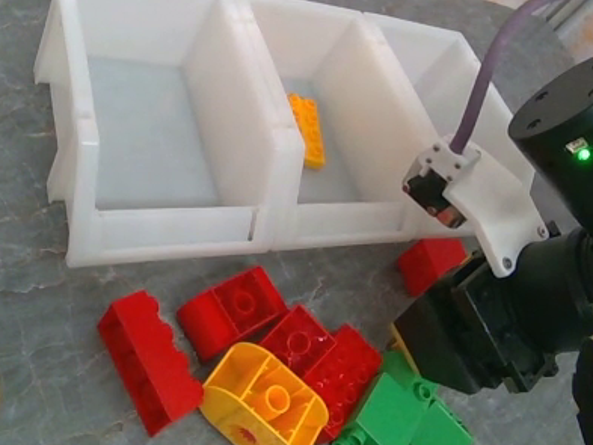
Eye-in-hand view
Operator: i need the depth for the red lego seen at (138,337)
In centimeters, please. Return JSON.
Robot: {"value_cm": 28.9}
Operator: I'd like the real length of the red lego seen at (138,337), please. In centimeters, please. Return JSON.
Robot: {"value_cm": 6.2}
